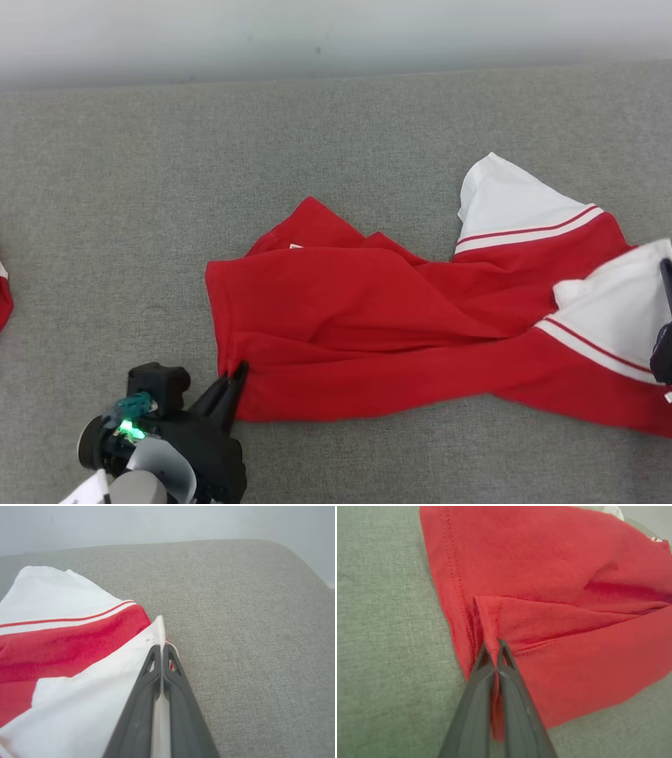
<question>Assess if the spot at pixel (553,601) is at a larger distance from the camera than the spot at pixel (383,721). Return a boolean.</question>
<answer>True</answer>
<question>Please report the distance between the lens and the red fabric at (543,610). Use mm.</question>
<answer>Approximately 120 mm.</answer>
<question>Where along the depth axis is the spot at pixel (628,652), counting from the camera (mm)?</question>
<answer>Approximately 139 mm.</answer>
<question>Is the spot at pixel (571,599) more distant from the camera than 270 mm? Return a boolean.</question>
<answer>False</answer>
<question>What's the distance from my viewpoint to the spot at pixel (633,684) (mm)?</question>
<answer>Approximately 136 mm.</answer>
<question>What is the Euclidean distance between the red fabric at (543,610) and the spot at pixel (656,650) (mm)?</question>
<answer>Approximately 112 mm.</answer>
<question>Depth to the spot at pixel (656,650), please. Use mm.</question>
<answer>Approximately 151 mm.</answer>
<question>depth of the spot at pixel (637,557)
Use mm.</question>
<answer>Approximately 159 mm.</answer>
